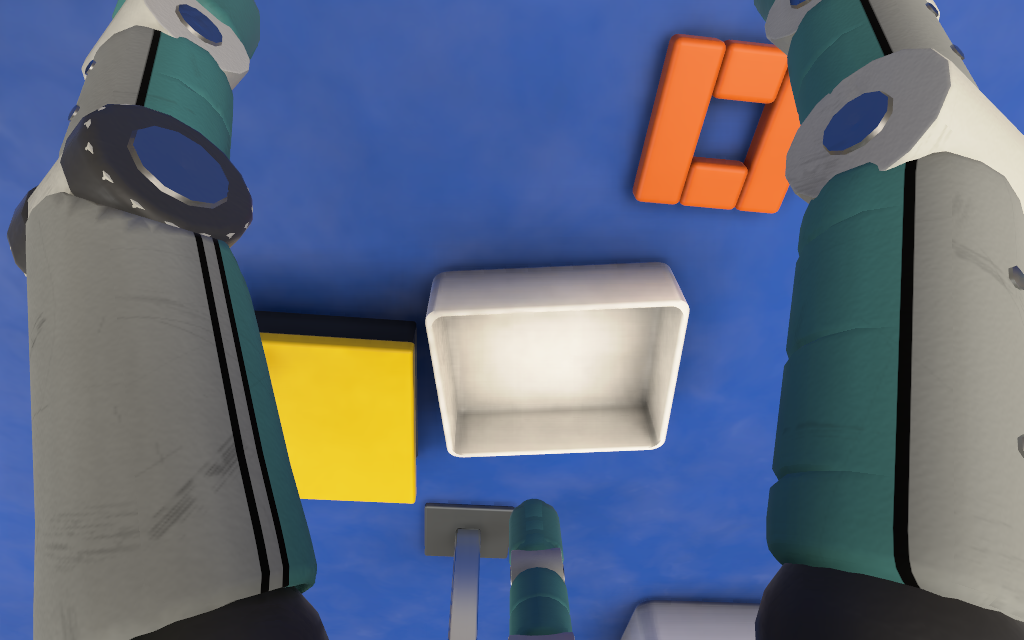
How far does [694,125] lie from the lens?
0.239 metres

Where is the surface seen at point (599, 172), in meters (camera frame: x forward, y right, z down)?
(0.264, 0.042, -0.072)

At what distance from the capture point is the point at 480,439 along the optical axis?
335 mm

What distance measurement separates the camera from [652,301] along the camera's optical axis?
26.2 cm

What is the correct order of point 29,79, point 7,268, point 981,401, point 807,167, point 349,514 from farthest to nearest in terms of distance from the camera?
point 349,514
point 7,268
point 29,79
point 807,167
point 981,401

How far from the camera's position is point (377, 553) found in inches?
18.20

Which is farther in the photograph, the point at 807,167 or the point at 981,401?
the point at 807,167

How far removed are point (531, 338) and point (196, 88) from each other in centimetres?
25.8

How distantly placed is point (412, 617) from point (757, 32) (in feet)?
1.802

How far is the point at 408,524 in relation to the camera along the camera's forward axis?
1.436ft

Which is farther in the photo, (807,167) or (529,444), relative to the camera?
(529,444)

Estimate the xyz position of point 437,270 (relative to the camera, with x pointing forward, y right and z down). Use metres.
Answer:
(0.295, -0.041, -0.027)

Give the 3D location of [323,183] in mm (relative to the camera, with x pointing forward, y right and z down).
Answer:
(265, -92, -67)

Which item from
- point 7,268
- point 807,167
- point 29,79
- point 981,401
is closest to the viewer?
point 981,401

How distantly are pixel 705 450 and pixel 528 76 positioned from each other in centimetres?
28.3

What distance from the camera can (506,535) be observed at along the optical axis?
17.33 inches

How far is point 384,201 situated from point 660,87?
0.139 meters

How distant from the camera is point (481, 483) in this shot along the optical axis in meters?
0.407

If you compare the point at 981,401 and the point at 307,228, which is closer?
the point at 981,401

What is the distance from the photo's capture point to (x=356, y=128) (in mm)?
249

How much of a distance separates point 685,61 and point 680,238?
9.1 cm

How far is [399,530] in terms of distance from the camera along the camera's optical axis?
44.2 cm

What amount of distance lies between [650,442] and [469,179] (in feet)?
0.613
